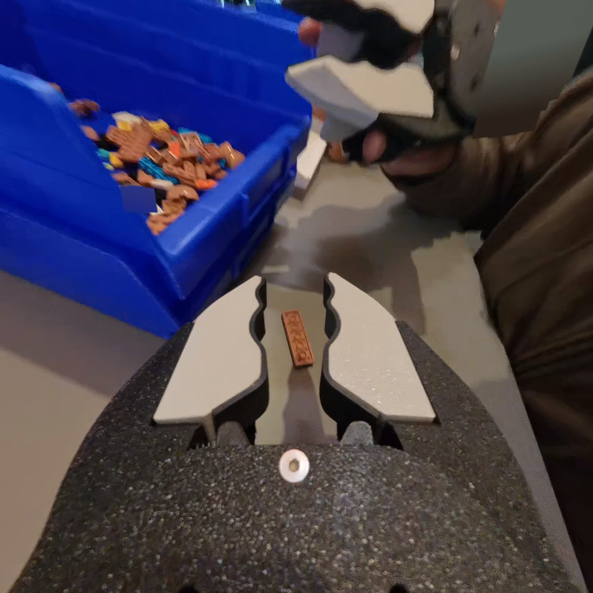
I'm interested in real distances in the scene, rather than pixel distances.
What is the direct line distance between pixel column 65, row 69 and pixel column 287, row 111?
23.1 centimeters or so.
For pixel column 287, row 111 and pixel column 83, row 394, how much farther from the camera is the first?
Pixel column 287, row 111 sits 7.2 centimeters further back.
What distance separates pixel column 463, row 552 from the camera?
3.9 centimeters or so.
